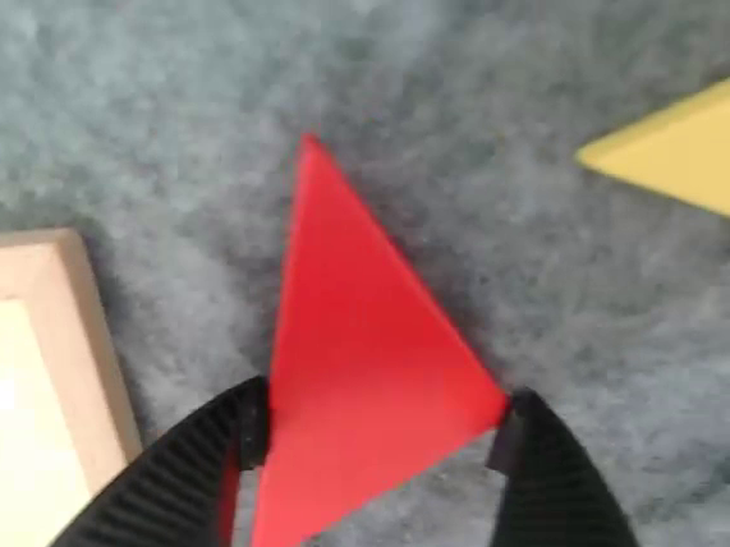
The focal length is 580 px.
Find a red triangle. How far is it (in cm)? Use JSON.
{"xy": [379, 389], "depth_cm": 11.0}
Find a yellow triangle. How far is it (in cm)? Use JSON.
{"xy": [674, 152], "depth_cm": 9.0}
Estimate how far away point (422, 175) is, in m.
0.100
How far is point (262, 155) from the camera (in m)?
0.100
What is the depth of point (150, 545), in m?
0.082
